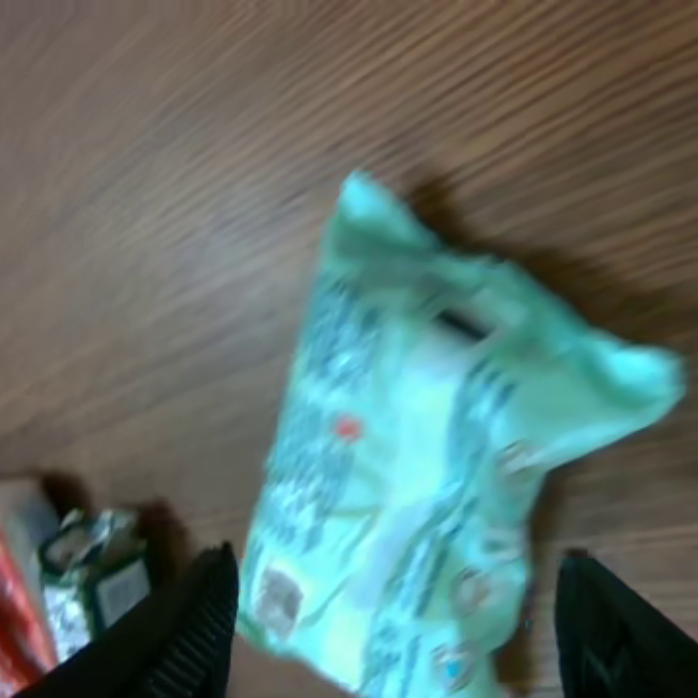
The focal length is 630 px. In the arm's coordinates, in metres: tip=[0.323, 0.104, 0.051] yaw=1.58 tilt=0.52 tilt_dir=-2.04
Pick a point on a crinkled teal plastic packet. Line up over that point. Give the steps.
Crinkled teal plastic packet: pixel (460, 384)
Spot straight below the gripper: (467, 499)
Error right in the picture: about -0.001 m
Error up in the picture: about 0.023 m
Picture right, in the arm's axes = (cos(yaw), sin(yaw)) = (cos(1.58), sin(1.58)) = (-0.009, 1.000)
Picture up, in the arm's axes = (-sin(yaw), cos(yaw)) = (-1.000, -0.009)
Move = error right * picture right + error up * picture up = -0.001 * (-0.009, 1.000) + 0.023 * (-1.000, -0.009) = (-0.023, -0.001) m
New position = tip + move = (0.323, 0.104) + (-0.023, -0.001) = (0.300, 0.103) m
Length of the move = sqrt((-0.023)^2 + (-0.001)^2) = 0.023 m
Lined up to begin with (within 0.02 m)? 0.023 >= 0.02, so no
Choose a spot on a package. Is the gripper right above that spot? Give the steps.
Package: pixel (94, 559)
Spot straight below the gripper: (467, 499)
Error right in the picture: about -0.130 m
Error up in the picture: about -0.055 m
Picture right, in the arm's axes = (cos(yaw), sin(yaw)) = (cos(1.58), sin(1.58)) = (-0.009, 1.000)
Picture up, in the arm's axes = (-sin(yaw), cos(yaw)) = (-1.000, -0.009)
Move = error right * picture right + error up * picture up = -0.130 * (-0.009, 1.000) + (-0.055) * (-1.000, -0.009) = (0.056, -0.130) m
New position = tip + move = (0.323, 0.104) + (0.056, -0.130) = (0.379, -0.026) m
Length of the move = sqrt(0.056^2 + (-0.130)^2) = 0.142 m
Lined up (within 0.02 m)? 0.142 >= 0.02, so no
